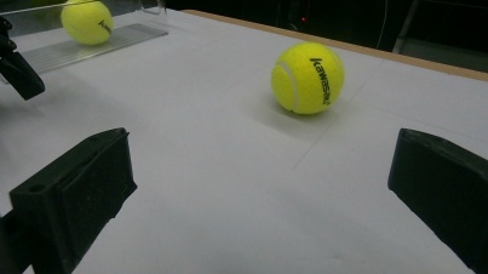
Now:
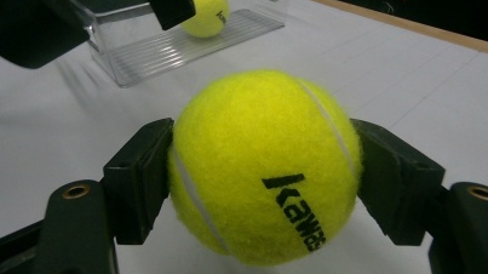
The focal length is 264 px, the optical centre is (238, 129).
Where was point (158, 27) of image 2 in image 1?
[39, 32]
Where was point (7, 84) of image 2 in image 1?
out of view
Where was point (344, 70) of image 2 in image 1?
[207, 59]
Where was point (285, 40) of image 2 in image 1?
[166, 43]
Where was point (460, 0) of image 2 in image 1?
[343, 20]
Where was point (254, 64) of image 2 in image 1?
[135, 61]
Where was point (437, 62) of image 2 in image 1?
[279, 50]
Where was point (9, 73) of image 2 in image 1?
out of view
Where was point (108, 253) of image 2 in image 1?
on the gripper
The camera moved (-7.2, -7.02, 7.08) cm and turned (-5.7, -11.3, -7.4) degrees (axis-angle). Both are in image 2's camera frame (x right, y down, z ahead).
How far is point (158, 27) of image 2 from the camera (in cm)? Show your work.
Match in image 1: (39, 32)
Lens distortion: small
Corrected for the turn = (39, 32) rotated by (5.7, 11.3, 7.4) degrees = (118, -6)
Disparity in x = 118 - 158 = -40 px
Pixels from centre = 118 - 238 = -120 px
Depth = (focal length × move right - pixels from centre × move ahead) / disparity = (264 × (-7.2) - (-120) × 7.08) / (-40) = (-1900.8 - (-849.6)) / (-40) = -1051.2 / (-40) = 26.3 cm
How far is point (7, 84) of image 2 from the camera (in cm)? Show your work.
Match in image 1: out of view, so can't triangulate
Depth ≈ 26.8 cm
